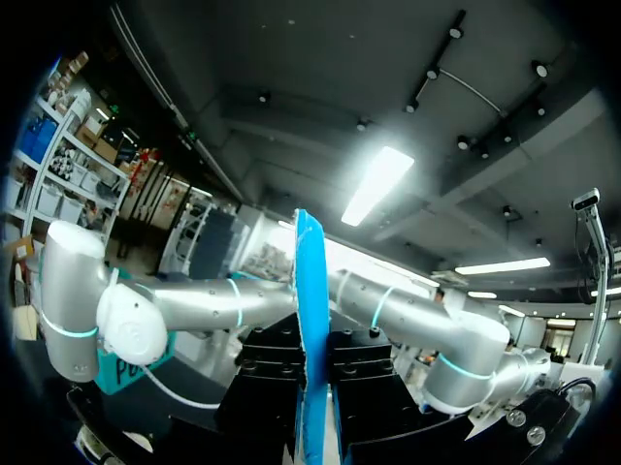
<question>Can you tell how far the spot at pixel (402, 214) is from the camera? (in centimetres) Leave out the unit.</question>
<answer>302.5</answer>
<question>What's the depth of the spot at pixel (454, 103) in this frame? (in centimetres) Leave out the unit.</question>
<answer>118.2</answer>
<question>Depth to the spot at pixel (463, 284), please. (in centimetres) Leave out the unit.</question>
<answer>425.0</answer>
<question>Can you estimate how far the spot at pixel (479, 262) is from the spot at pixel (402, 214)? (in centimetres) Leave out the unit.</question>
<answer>206.6</answer>
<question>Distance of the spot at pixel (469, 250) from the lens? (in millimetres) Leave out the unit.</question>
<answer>3106</answer>
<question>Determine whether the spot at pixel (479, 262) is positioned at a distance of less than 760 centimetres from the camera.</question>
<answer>Yes</answer>
